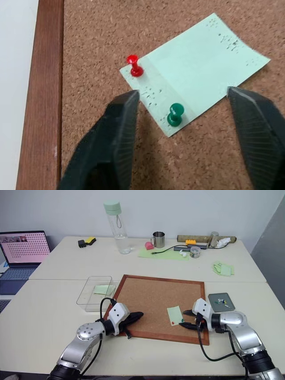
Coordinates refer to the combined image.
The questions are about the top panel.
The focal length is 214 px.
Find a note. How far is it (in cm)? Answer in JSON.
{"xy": [201, 69], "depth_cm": 13.0}
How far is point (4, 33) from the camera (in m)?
0.159
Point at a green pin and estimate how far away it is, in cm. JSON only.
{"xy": [175, 114], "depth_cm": 10.5}
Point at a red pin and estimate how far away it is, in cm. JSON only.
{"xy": [134, 65], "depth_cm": 12.2}
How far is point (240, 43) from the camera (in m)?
0.141
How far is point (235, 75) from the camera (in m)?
0.127
